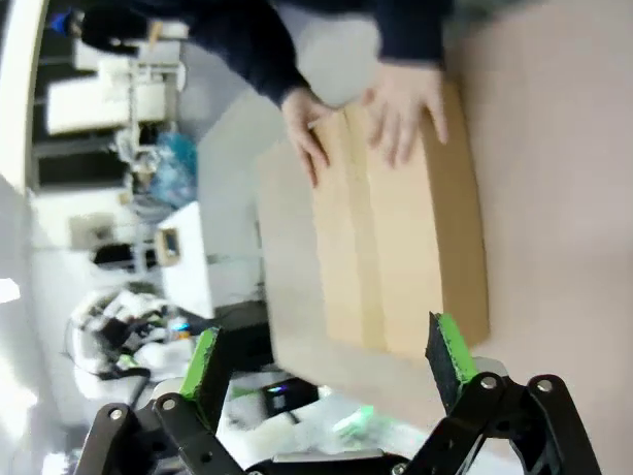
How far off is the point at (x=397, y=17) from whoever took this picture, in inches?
14 inches
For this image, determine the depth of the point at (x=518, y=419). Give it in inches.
3 inches
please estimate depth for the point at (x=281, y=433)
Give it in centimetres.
81 centimetres
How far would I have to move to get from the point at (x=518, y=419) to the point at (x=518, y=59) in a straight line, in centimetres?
45 centimetres
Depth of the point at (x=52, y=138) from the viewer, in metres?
4.02 metres
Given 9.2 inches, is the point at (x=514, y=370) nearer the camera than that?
no
